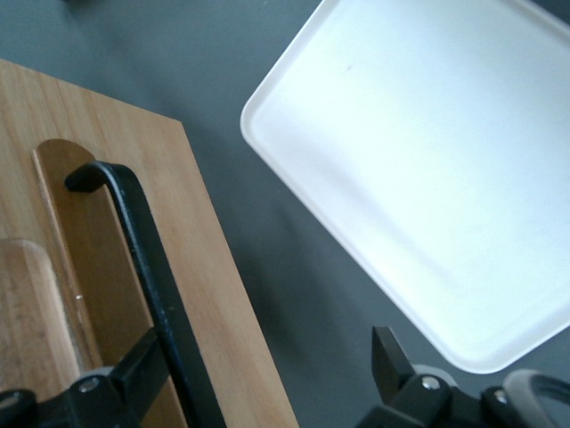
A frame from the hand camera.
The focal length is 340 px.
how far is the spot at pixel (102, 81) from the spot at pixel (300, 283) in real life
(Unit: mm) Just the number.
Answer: 431
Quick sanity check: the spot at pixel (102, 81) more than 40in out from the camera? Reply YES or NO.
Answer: NO
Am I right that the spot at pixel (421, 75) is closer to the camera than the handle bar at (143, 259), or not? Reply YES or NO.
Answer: NO
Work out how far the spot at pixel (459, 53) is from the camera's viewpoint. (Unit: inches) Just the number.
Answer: 12.7
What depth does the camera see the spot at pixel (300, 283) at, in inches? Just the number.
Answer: 16.1
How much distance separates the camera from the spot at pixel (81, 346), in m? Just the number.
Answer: 0.139
